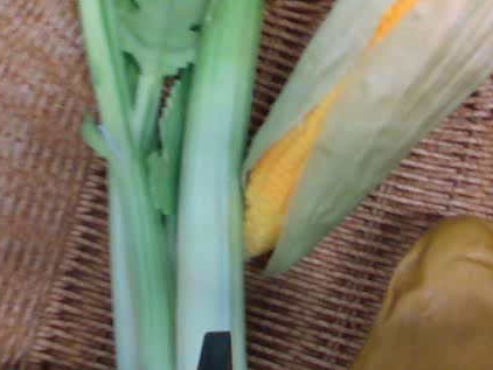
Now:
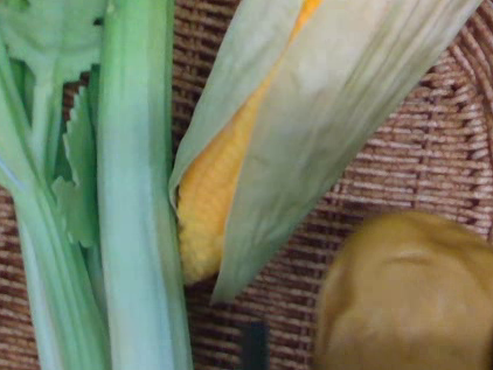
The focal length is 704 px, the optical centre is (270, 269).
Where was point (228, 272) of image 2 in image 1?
[282, 249]
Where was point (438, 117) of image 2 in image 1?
[477, 135]
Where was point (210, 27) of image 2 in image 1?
[287, 41]
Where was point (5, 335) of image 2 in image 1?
[81, 288]
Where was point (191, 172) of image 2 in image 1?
[263, 158]
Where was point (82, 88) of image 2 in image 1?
[178, 81]
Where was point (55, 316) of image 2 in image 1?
[133, 271]
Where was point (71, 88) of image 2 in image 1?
[169, 80]
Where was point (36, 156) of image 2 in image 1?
[135, 134]
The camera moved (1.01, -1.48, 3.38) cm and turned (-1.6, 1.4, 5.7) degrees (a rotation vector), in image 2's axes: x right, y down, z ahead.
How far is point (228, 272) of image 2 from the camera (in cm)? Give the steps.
Same point in image 1: (282, 249)
Lens distortion: small
Corrected for the turn = (282, 249) rotated by (1.6, -1.4, -5.7) degrees = (262, 229)
Parallax in y = 229 - 272 = -43 px
Pixels from centre = 229 - 269 = -40 px
Depth = (focal length * move down - pixels from centre * move ahead) / parallax = (704 * (-1.48) - (-40) * 3.38) / (-43) = (-1041.92 - (-135.2)) / (-43) = -906.72 / (-43) = 21.1 cm
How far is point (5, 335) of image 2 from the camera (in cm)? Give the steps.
Same point in image 1: (81, 288)
Lens distortion: small
Corrected for the turn = (81, 288) rotated by (1.6, -1.4, -5.7) degrees = (64, 288)
Parallax in x = 64 - 5 = 59 px
Pixels from centre = 64 - 270 = -206 px
Depth = (focal length * move right - pixels from centre * move ahead) / parallax = (704 * 1.01 - (-206) * 3.38) / 59 = (711.04 - (-696.28)) / 59 = 1407.32 / 59 = 23.9 cm
